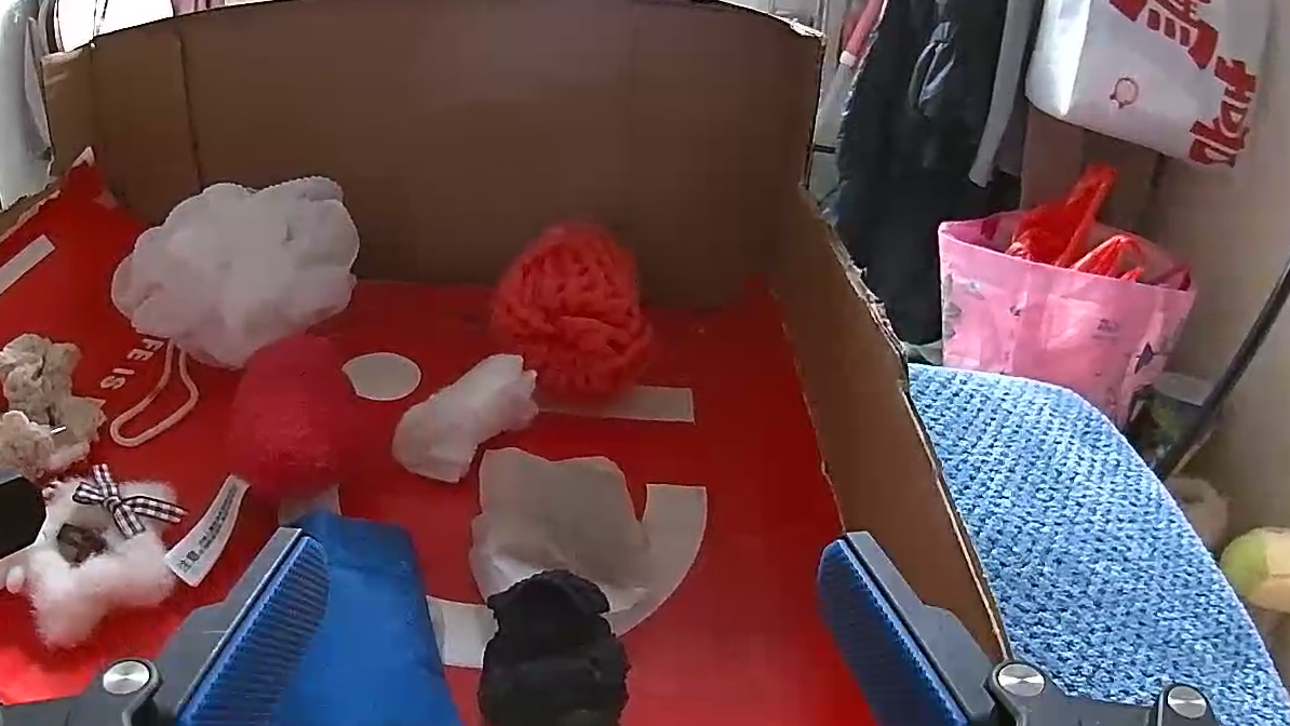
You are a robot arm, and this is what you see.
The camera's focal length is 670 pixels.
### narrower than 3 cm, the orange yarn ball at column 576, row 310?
Nope

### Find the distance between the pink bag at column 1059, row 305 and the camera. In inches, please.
About 23.4 in from the camera.

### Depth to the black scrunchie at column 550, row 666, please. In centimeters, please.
13.2 cm from the camera.

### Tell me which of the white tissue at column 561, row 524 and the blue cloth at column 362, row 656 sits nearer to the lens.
The blue cloth sits closer.

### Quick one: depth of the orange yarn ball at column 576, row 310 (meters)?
Roughly 0.235 m from the viewpoint.

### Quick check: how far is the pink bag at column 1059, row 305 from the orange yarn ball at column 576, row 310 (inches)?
The distance is about 25.7 in.

